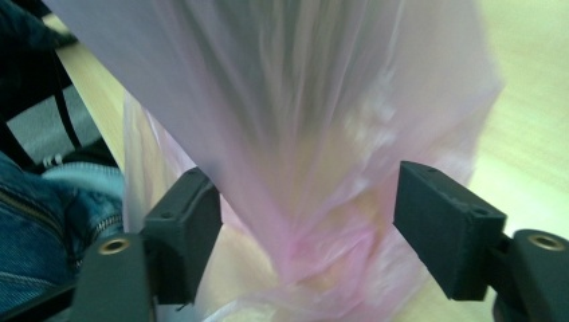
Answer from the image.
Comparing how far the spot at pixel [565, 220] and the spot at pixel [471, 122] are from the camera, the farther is the spot at pixel [471, 122].
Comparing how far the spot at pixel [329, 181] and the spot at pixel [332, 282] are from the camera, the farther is the spot at pixel [329, 181].
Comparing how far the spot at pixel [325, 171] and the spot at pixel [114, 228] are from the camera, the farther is the spot at pixel [114, 228].
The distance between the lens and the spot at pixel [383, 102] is 7.9 inches.
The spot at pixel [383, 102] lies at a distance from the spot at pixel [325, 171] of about 2.6 inches.
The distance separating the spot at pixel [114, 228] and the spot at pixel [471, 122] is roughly 10.5 inches.
